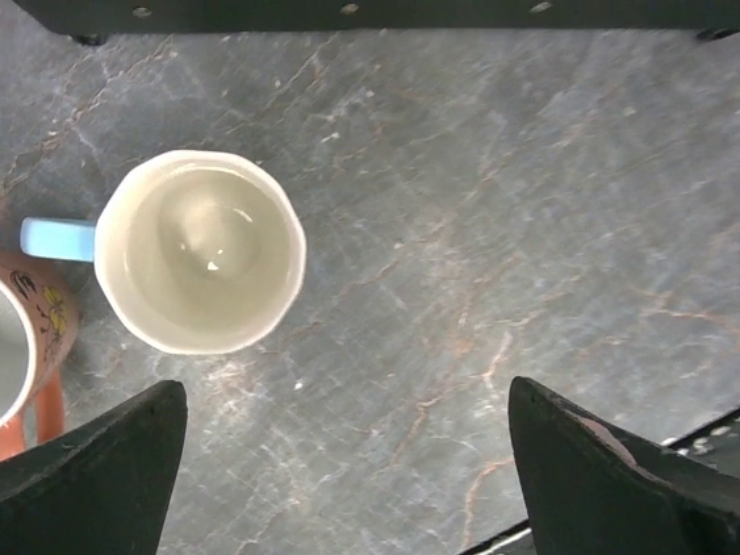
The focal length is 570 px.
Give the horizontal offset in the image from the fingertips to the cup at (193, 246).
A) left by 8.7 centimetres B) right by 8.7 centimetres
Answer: A)
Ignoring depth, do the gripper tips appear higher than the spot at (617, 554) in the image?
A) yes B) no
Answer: A)
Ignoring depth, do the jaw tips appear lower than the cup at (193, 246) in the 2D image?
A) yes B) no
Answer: A)
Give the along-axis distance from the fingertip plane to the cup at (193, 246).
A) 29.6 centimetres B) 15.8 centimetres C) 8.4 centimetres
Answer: B)
